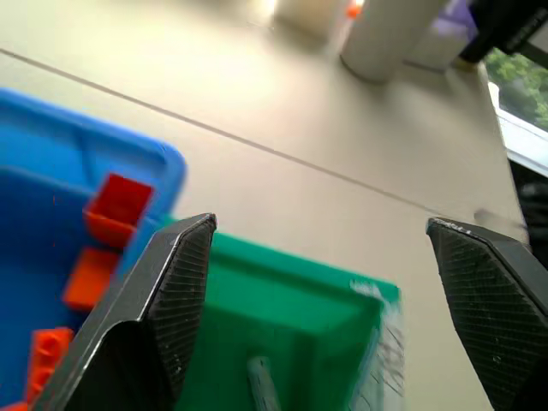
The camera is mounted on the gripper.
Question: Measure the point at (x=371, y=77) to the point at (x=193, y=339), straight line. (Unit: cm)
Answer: 39.3

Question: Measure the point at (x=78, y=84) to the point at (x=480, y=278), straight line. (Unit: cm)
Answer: 28.0

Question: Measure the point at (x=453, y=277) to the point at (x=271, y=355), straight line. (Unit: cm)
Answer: 13.4

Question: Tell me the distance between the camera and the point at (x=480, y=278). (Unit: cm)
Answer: 7.3

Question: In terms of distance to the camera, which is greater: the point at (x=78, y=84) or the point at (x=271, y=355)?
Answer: point at (x=78, y=84)

